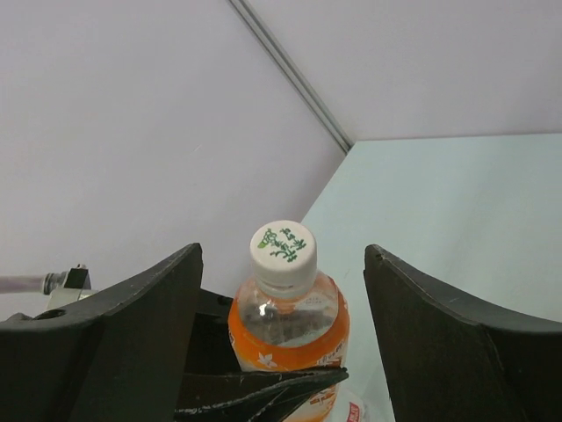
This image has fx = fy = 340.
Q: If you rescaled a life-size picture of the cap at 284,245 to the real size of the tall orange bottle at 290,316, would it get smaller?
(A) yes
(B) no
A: B
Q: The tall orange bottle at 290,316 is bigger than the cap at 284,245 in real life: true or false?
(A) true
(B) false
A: A
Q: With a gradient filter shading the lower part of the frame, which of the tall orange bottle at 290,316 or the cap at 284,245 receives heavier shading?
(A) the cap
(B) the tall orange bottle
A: B
